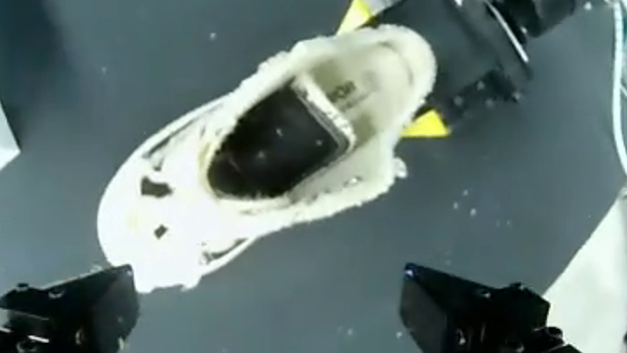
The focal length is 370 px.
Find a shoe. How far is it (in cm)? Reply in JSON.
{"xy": [294, 150], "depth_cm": 20.1}
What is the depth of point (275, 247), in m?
0.264
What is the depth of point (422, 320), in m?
0.085
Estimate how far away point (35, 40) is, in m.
0.273
